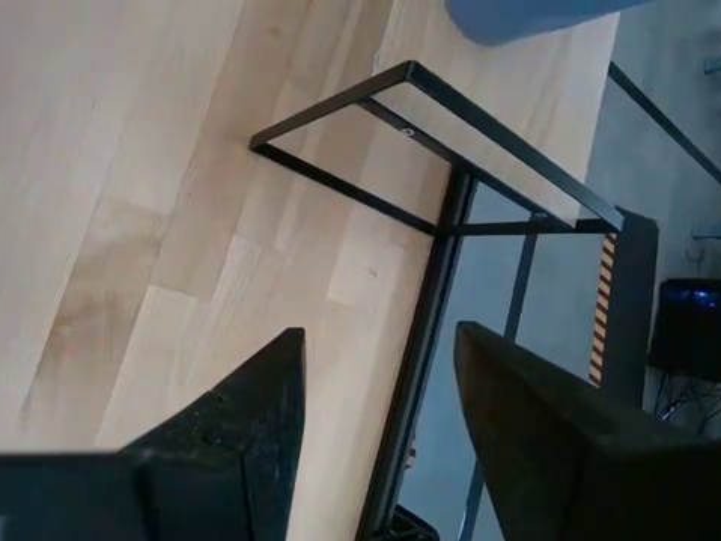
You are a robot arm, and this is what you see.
What's the lateral misalignment of the thin black metal rack near column 453, row 228 relative to the jaws?
0.107 meters to the right to line up with the thin black metal rack near column 453, row 228.
what is distance of the thin black metal rack near column 453, row 228 to the camera
About 0.464 meters from the camera.
